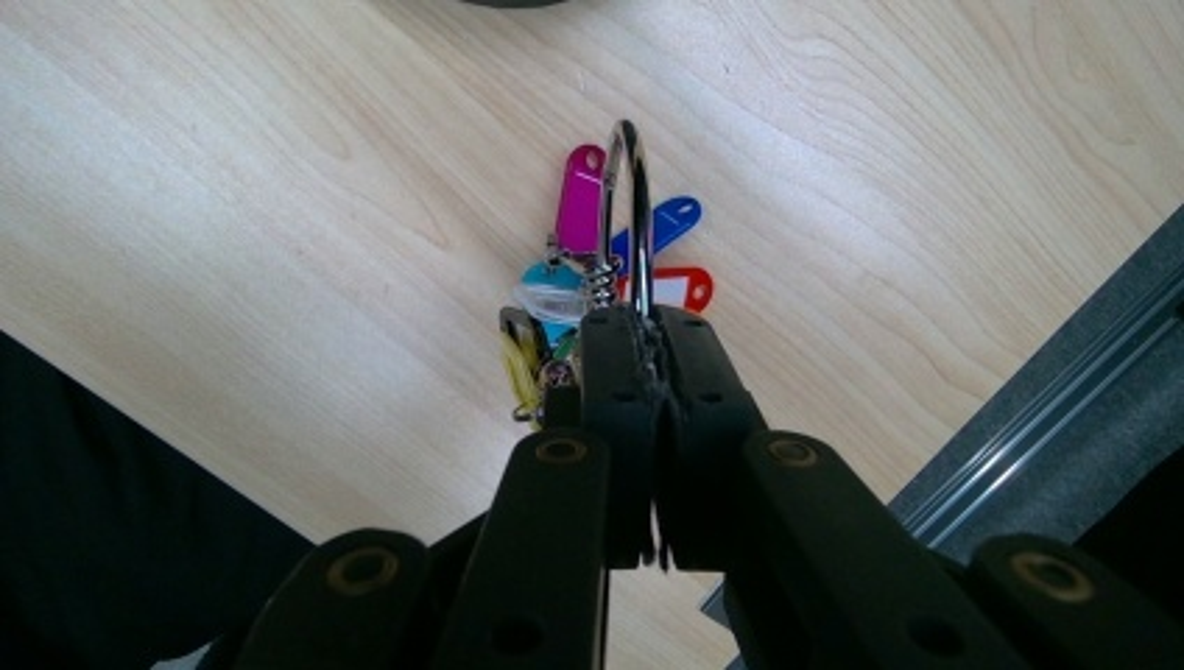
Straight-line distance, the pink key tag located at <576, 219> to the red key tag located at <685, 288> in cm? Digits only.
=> 5.4
